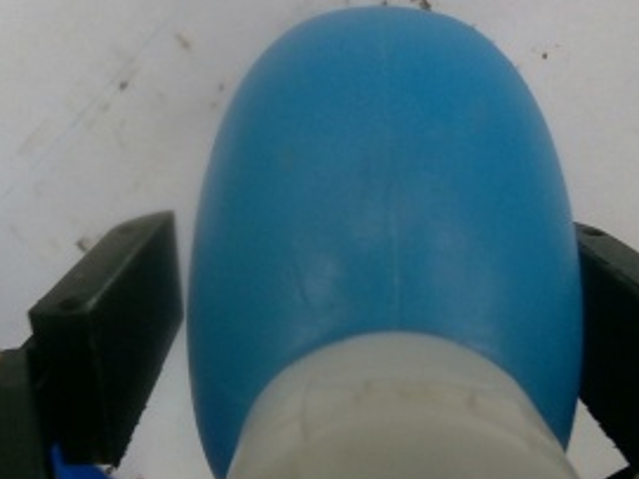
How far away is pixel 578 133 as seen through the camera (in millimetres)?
213

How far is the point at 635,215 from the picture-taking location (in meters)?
0.222

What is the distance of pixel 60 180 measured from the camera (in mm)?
224

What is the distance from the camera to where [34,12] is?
20.4 cm

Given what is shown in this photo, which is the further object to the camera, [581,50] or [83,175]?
[83,175]

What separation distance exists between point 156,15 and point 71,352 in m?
0.174

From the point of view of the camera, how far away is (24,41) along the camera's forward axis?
20.7cm

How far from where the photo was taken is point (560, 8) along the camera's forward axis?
0.652 ft

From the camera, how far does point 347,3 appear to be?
0.657 feet

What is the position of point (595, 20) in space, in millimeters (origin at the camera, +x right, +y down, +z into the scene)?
(107, -85, 200)

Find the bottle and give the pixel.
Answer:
(385, 206)

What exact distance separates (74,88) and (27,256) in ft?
0.271

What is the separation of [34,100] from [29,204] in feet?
0.154

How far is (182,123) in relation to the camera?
0.216m

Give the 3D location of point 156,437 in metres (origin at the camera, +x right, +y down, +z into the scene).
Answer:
(-0.084, 0.102, 0.263)

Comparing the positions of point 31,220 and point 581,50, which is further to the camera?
point 31,220

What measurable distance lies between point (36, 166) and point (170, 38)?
8.4 cm

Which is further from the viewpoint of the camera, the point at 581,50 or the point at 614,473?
the point at 614,473
